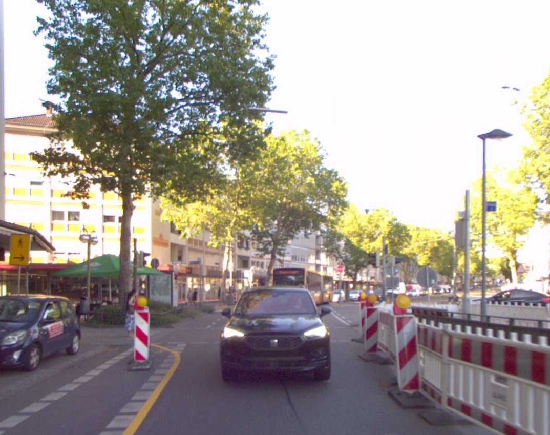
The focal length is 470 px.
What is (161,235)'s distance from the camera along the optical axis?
1687 inches

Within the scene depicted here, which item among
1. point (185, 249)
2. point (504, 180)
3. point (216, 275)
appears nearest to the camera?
point (185, 249)

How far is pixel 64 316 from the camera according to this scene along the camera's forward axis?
10795 millimetres

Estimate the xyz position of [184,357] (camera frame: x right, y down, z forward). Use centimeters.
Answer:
(-235, 354, 1131)

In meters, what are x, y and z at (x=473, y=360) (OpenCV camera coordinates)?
(1.98, 1.45, 4.63)

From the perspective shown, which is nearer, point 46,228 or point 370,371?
point 370,371

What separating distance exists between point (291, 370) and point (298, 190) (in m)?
41.6

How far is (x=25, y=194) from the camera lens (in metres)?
37.6

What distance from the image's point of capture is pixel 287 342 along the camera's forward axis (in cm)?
731

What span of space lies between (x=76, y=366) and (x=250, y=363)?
525cm

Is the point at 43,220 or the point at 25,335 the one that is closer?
the point at 25,335

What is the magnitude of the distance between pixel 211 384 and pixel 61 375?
3.42 metres

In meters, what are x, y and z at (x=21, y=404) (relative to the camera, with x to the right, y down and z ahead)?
(-3.98, 2.88, 6.68)

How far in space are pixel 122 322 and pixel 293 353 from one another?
12.8 metres

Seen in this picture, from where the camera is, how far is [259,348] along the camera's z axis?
22.8 feet

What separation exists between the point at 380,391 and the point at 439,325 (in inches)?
162

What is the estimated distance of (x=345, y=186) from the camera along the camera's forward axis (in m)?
50.6

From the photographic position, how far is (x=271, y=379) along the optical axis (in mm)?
6785

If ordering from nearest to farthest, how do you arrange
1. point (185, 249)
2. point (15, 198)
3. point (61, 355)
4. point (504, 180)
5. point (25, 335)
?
point (25, 335), point (61, 355), point (15, 198), point (185, 249), point (504, 180)

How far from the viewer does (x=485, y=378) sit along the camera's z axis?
4.33m

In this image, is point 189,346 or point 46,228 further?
point 46,228

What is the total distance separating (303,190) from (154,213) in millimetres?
15211

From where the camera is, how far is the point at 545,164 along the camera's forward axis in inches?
1604
